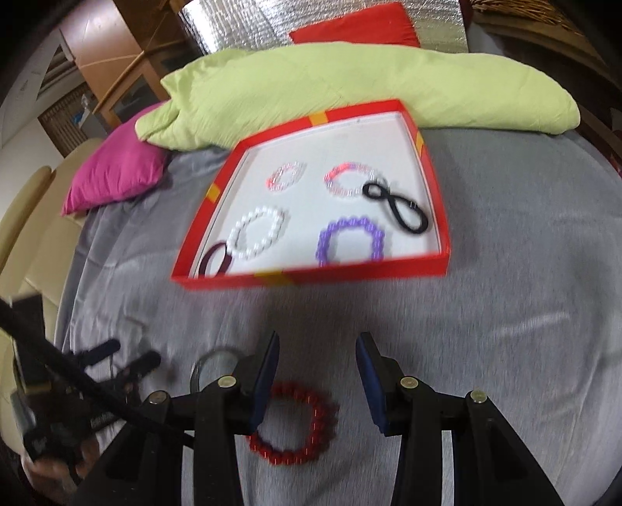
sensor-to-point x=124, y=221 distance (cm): 47.8
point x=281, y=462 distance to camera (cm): 12.1
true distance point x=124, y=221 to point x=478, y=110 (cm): 78.5
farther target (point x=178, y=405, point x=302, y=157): point x=302, y=157
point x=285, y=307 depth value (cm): 18.8
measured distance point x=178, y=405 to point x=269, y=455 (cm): 9.5
